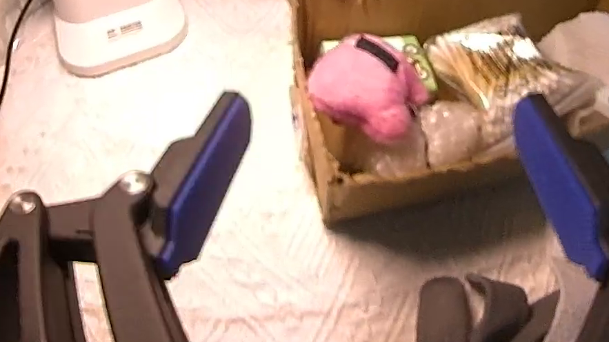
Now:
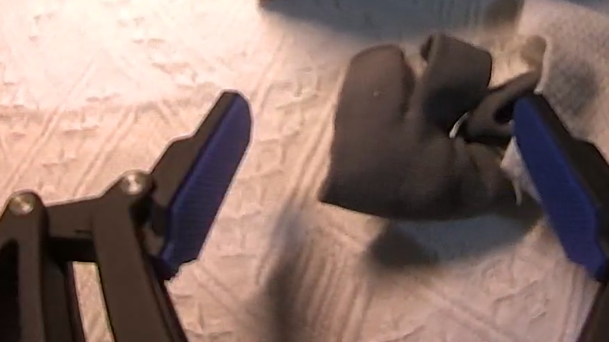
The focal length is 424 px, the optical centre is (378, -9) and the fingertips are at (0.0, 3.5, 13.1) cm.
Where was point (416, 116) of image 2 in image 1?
out of view
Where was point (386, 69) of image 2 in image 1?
[453, 314]
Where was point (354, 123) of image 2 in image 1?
out of view
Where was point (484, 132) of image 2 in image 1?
out of view
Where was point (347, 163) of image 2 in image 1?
out of view
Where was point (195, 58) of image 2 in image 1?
[273, 277]
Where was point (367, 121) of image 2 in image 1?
out of view
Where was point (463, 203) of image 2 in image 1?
out of view
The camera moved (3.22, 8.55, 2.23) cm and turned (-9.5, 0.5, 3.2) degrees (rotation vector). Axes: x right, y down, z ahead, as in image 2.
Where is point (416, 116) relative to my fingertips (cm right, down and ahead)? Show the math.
Match in image 1: out of view, so can't triangulate
Depth ≈ 12.6 cm
Right of the camera ≈ 1.2 cm
Down from the camera ≈ 3.9 cm
Offset = (right, down, depth) - fingertips = (1.2, 3.9, 12.6) - (0.0, 3.5, 13.1) = (1.2, 0.4, -0.5) cm
Would the fingertips close on that exact spot? yes
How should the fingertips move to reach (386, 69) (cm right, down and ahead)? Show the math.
Match in image 1: (453, 314)
Lens distortion: too large to triangulate
Depth ≈ 13.6 cm
Right of the camera = (x - centre x) · depth / focal length = (386 - 378) · 13.6 / 424 = 0.3 cm
Down from the camera = (y - centre y) · depth / focal length = (69 - (-9)) · 13.6 / 424 = 2.5 cm
Offset = (right, down, depth) - fingertips = (0.3, 2.5, 13.6) - (0.0, 3.5, 13.1) = (0.3, -1.0, 0.5) cm
Would the fingertips close on that exact spot? maybe
